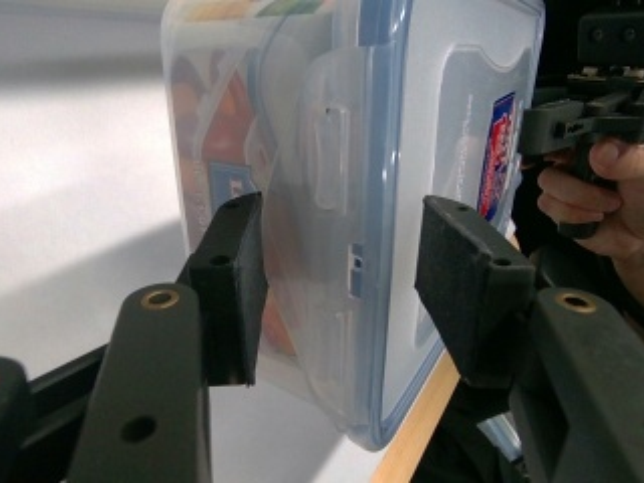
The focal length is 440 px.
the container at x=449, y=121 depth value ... 15.6 cm.
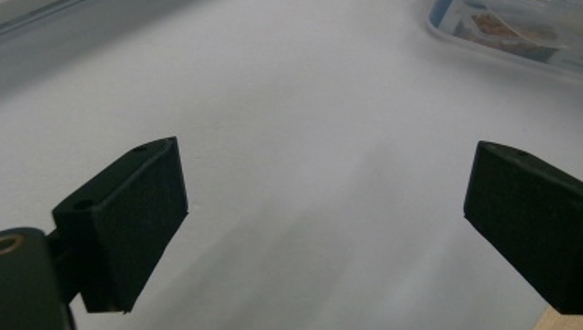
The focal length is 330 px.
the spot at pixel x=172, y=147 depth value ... 9.2 cm.
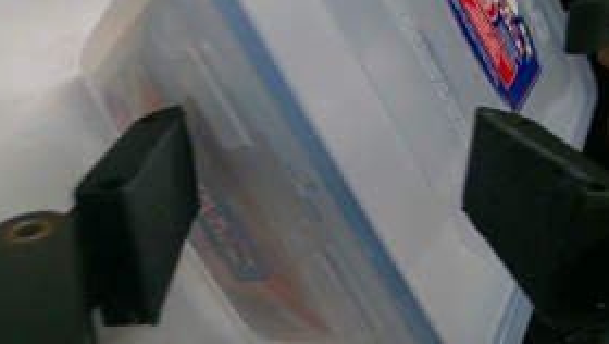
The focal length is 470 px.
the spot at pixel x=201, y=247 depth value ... 13.3 cm.
